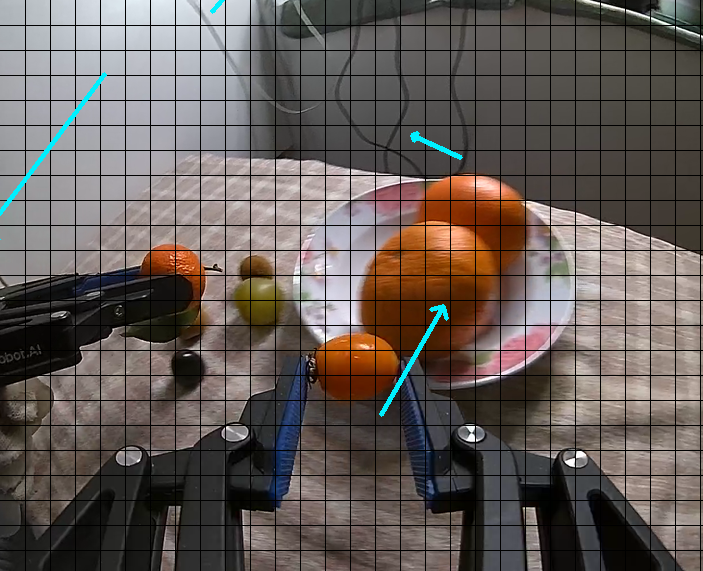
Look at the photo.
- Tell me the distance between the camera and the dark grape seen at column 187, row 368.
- Around 20.4 centimetres
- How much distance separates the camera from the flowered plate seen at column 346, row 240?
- Around 25.5 centimetres
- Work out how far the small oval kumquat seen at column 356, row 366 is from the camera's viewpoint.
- Around 11.5 centimetres
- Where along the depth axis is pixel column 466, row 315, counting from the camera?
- Around 15.4 centimetres
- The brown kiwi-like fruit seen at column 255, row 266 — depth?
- Around 25.5 centimetres
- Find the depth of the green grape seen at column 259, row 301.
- Around 22.8 centimetres
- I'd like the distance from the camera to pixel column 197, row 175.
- Around 43.0 centimetres
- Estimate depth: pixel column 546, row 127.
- Around 45.9 centimetres
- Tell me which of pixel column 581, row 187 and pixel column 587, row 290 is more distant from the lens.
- Pixel column 581, row 187
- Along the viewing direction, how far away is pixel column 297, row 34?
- Around 52.4 centimetres
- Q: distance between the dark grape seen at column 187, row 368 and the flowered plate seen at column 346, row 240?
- Around 14.1 centimetres
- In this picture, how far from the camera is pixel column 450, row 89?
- Around 49.1 centimetres
